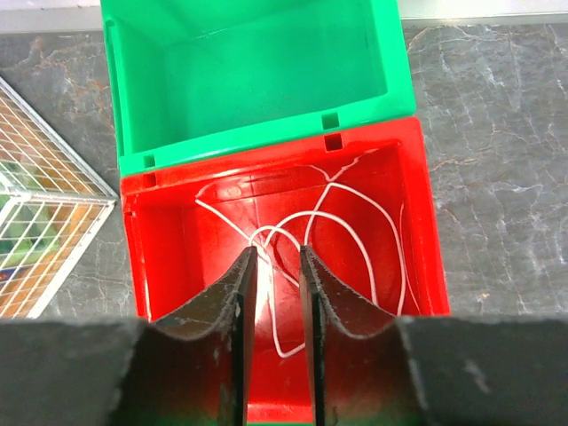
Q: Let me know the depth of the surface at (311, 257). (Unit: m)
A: approx. 0.131 metres
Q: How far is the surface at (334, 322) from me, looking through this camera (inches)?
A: approx. 2.9 inches
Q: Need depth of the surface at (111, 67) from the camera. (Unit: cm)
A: approx. 20.8 centimetres
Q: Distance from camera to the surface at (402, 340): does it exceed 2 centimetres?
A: yes
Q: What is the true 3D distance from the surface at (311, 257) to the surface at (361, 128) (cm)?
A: approx. 5.7 centimetres
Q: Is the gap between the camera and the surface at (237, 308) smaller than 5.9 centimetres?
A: no
